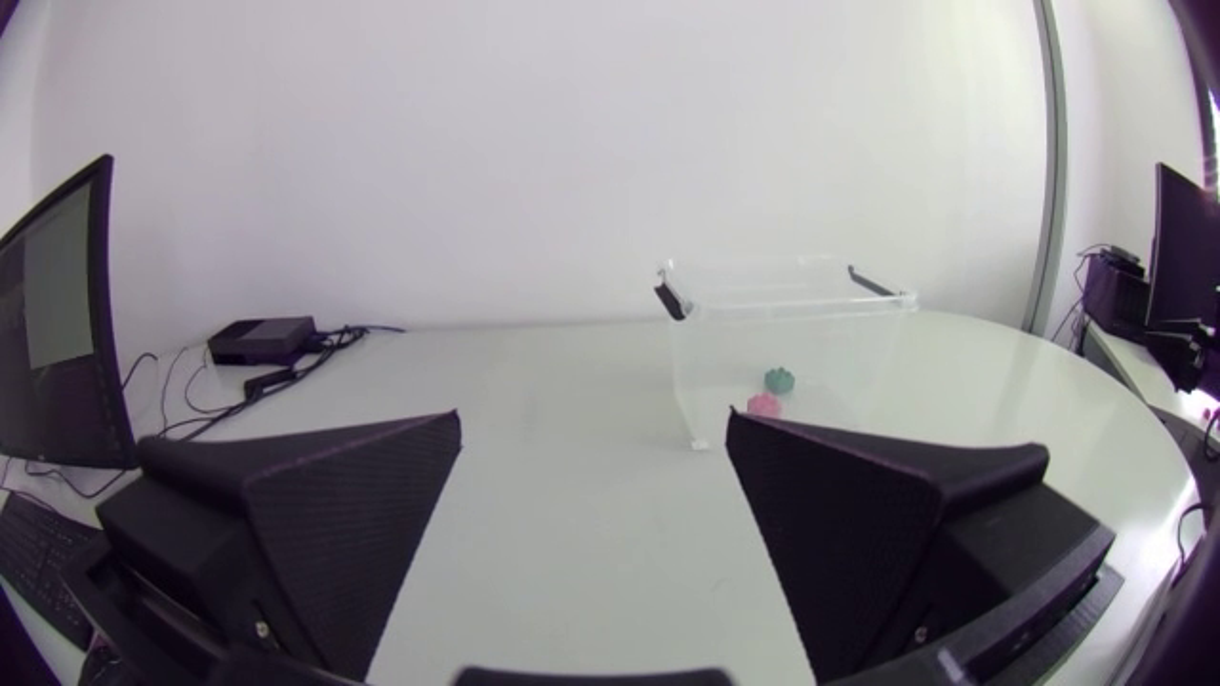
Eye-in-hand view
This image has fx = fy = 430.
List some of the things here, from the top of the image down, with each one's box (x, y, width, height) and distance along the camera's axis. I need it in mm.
clear plastic box: [658, 257, 259, 193], 386 mm
green ball: [764, 368, 31, 26], 433 mm

